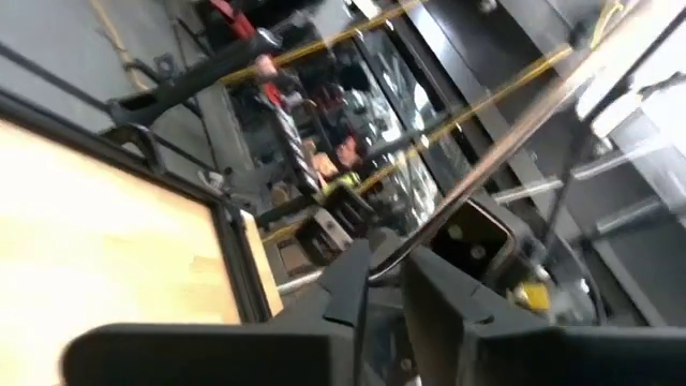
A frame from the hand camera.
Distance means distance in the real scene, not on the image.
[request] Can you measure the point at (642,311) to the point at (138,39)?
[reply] 4.31 m.
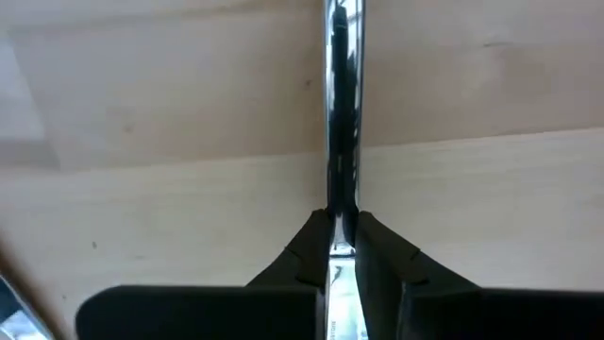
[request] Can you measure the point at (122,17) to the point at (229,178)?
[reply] 0.06 m.
